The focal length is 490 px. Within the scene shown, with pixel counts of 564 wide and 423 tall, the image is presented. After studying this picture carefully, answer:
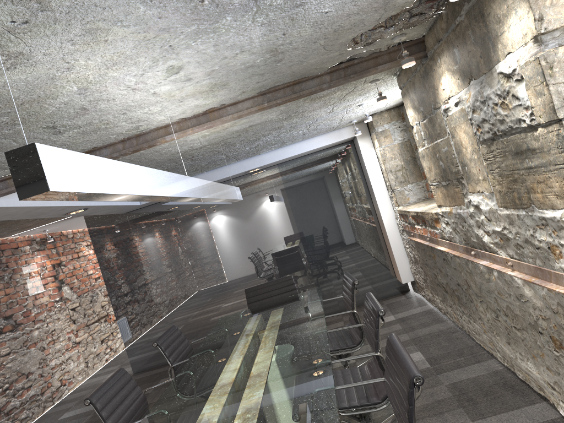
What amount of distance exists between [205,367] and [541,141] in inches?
81.1

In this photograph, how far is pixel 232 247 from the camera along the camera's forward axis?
623cm

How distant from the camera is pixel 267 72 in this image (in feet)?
8.42

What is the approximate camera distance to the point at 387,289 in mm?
6100

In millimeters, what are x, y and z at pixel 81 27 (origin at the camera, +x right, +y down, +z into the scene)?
(-611, -561, 1491)

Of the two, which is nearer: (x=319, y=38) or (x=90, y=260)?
(x=319, y=38)

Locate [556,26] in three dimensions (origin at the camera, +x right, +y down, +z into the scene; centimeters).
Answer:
(94, -63, 167)

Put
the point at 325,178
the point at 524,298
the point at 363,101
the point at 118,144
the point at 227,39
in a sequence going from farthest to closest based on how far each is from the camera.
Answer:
the point at 325,178 → the point at 363,101 → the point at 118,144 → the point at 524,298 → the point at 227,39

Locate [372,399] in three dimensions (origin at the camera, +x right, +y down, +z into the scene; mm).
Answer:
(437, 913, 2371)

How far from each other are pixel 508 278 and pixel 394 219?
9.99 ft

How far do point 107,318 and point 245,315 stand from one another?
2855mm

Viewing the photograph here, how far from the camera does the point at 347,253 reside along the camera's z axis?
612 cm

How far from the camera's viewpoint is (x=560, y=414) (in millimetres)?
2514

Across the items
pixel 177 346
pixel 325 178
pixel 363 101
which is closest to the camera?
pixel 177 346

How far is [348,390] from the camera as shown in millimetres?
2538

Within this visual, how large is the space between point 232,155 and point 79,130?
8.65ft

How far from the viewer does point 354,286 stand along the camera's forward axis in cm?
332

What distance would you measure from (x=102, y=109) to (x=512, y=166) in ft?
6.29

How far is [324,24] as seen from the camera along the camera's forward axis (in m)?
2.12

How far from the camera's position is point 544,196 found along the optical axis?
199cm

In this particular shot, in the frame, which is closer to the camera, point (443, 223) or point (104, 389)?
point (104, 389)

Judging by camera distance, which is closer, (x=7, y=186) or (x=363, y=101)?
(x=7, y=186)

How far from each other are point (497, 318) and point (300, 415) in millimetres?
1857
